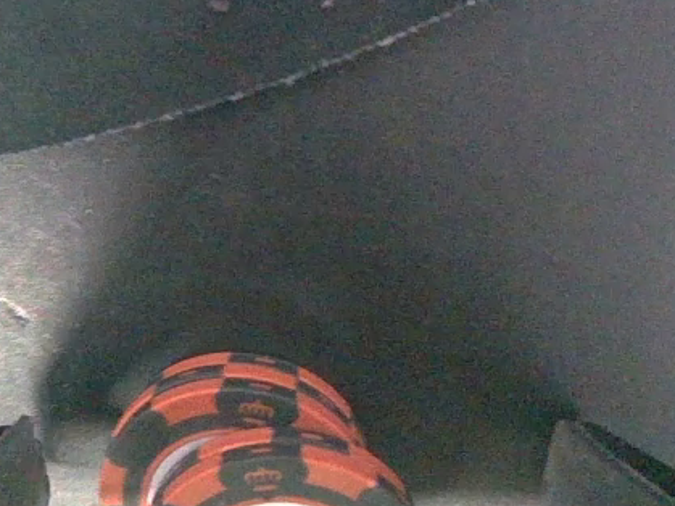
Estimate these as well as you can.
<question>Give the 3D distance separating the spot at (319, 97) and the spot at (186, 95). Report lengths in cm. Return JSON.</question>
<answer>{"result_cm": 1.7}</answer>
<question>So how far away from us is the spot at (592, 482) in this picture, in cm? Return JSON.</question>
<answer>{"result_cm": 8.5}</answer>
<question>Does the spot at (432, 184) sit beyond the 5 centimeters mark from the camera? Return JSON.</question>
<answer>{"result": true}</answer>
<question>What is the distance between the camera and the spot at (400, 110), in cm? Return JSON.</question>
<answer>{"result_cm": 8.0}</answer>
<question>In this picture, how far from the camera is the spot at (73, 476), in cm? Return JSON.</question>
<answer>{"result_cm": 9.9}</answer>
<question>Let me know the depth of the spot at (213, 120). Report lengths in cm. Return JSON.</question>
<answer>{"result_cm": 7.9}</answer>
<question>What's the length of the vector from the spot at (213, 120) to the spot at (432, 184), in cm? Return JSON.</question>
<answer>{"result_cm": 3.0}</answer>
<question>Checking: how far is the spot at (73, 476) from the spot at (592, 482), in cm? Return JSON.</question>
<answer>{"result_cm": 7.7}</answer>
